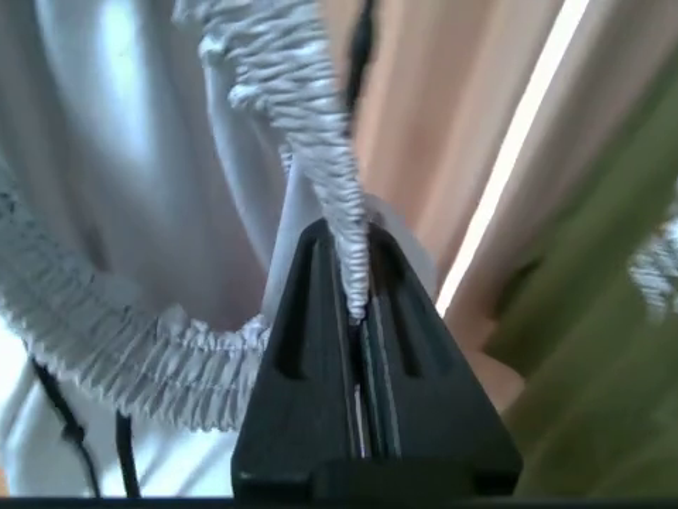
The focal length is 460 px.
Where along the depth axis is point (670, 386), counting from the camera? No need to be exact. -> Seen from the camera, point (670, 386) lies at a depth of 13 inches.
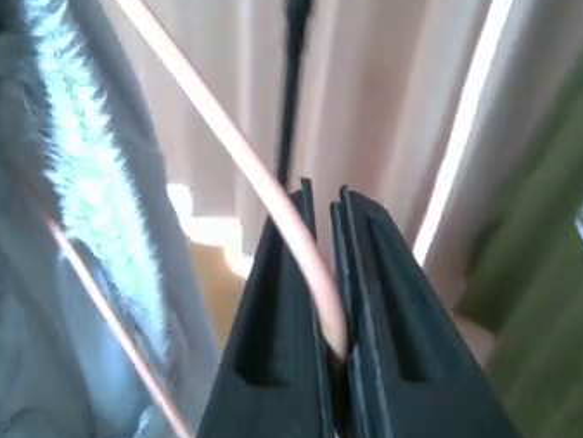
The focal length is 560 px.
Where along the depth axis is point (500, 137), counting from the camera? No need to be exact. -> Seen from the camera, point (500, 137) lies at a depth of 27 inches.
